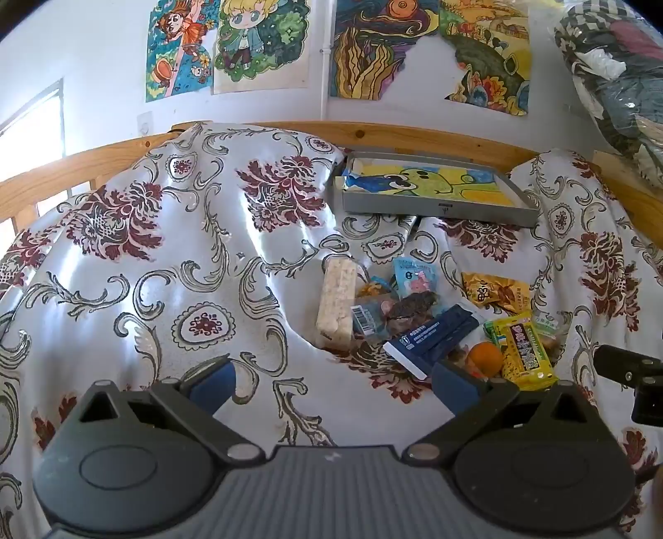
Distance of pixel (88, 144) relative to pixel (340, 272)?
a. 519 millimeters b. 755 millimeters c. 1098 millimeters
c
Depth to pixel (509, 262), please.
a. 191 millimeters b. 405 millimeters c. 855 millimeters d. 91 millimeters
b
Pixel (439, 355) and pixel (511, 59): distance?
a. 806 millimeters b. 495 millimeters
a
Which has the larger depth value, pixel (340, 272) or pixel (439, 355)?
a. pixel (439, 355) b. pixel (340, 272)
b
